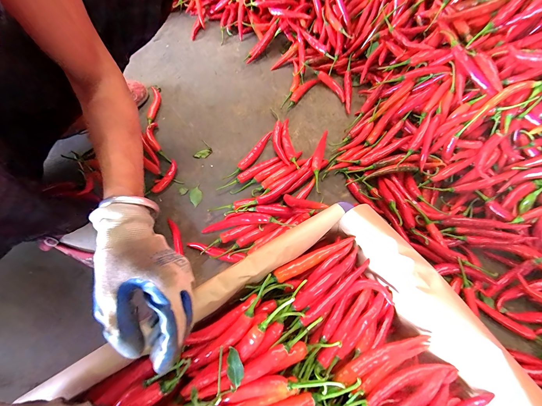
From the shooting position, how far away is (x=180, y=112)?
22.51 inches

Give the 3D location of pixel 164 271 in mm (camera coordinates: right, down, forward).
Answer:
(-97, 62, 213)

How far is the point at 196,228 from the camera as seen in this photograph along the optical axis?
449 mm

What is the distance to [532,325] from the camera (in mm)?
386

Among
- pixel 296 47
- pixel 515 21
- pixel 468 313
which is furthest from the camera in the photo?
pixel 296 47

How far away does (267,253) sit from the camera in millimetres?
310

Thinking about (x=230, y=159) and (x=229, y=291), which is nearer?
(x=229, y=291)

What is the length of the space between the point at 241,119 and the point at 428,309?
51.5 centimetres

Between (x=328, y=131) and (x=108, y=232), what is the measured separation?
490 mm

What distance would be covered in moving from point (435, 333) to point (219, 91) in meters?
0.66

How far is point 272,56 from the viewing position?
2.226 feet

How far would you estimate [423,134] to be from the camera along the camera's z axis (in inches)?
19.01

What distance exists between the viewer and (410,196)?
0.46m

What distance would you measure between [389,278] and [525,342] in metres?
0.30

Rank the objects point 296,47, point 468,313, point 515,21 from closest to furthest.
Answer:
point 468,313 < point 515,21 < point 296,47

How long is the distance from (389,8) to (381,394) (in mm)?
792

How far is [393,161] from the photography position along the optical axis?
1.640 feet

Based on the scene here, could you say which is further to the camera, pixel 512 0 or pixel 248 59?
pixel 248 59

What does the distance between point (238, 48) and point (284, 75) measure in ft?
0.55

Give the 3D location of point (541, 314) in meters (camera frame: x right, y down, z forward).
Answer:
(0.459, 0.190, 0.396)

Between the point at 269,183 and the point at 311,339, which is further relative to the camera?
the point at 269,183

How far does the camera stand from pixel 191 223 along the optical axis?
452mm

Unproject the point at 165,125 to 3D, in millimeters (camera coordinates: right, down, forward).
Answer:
(-249, -183, 550)
